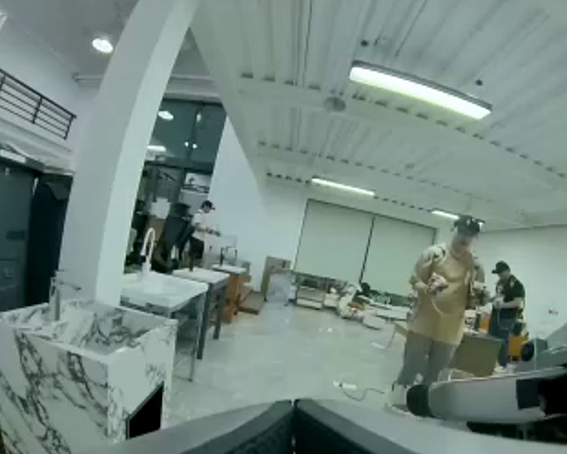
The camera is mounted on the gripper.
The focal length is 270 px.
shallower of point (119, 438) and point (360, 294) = point (119, 438)
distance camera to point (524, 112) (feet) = 7
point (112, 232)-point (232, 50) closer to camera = point (112, 232)
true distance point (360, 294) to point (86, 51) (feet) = 26
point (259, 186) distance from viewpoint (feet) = 17
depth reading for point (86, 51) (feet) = 17
